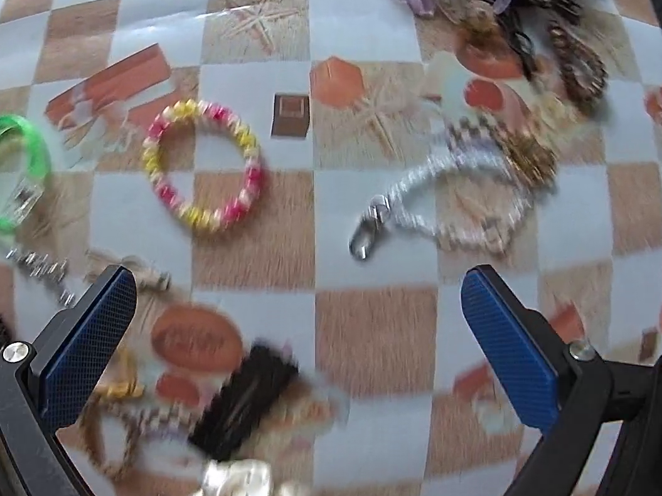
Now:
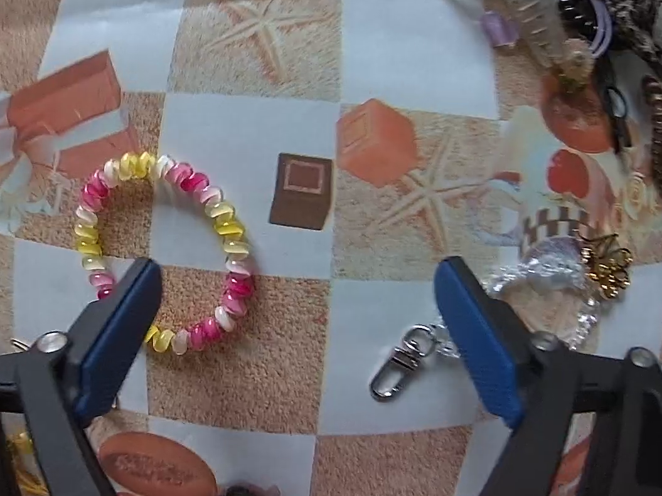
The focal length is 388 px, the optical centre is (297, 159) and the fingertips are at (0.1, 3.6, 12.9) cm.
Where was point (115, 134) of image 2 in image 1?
[168, 94]
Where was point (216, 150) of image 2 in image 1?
[235, 95]
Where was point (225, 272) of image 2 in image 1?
[244, 170]
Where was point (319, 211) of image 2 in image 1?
[302, 127]
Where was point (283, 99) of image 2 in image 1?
[275, 62]
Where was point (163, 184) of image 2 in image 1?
[201, 119]
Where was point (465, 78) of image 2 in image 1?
[397, 37]
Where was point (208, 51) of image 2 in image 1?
[225, 38]
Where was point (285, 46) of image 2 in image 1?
[274, 30]
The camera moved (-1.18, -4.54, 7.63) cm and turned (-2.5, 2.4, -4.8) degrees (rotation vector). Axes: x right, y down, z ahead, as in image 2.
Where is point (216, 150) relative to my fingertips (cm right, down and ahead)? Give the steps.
Match in image 1: (235, 95)
Lens distortion: small
Corrected for the turn = (235, 95) rotated by (2.5, -2.4, 4.8) degrees = (224, 71)
Disparity in y = 71 - 150 = -79 px
Pixels from centre = 71 - 159 = -88 px
Depth = (focal length * move down - pixels from centre * move ahead) / disparity = (388 * (-4.54) - (-88) * 7.63) / (-79) = (-1761.52 - (-671.44)) / (-79) = -1090.08 / (-79) = 13.8 cm
Right of the camera = (x - centre x) * depth / focal length = (216 - 297) * 13.8 / 388 = -2.9 cm
Down from the camera = (y - centre y) * depth / focal length = (150 - 159) * 13.8 / 388 = -0.3 cm
From the fingertips = (right, down, depth) - fingertips = (-2.9, -0.3, 13.8) - (0.1, 3.6, 12.9) = (-3.0, -3.9, 0.9) cm
Would the fingertips close on that exact spot? no
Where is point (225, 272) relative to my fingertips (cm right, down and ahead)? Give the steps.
Match in image 1: (244, 170)
Lens distortion: small
Corrected for the turn = (244, 170) rotated by (2.5, -2.4, 4.8) degrees = (227, 148)
Disparity in y = 148 - 272 = -124 px
Pixels from centre = 148 - 159 = -11 px
Depth = (focal length * move down - pixels from centre * move ahead) / disparity = (388 * (-4.54) - (-11) * 7.63) / (-124) = (-1761.52 - (-83.93)) / (-124) = -1677.59 / (-124) = 13.5 cm
Right of the camera: about -2.6 cm
Down from the camera: about 4.1 cm
From the fingertips = (right, down, depth) - fingertips = (-2.6, 4.1, 13.5) - (0.1, 3.6, 12.9) = (-2.7, 0.5, 0.6) cm
Would the fingertips close on that exact spot? maybe
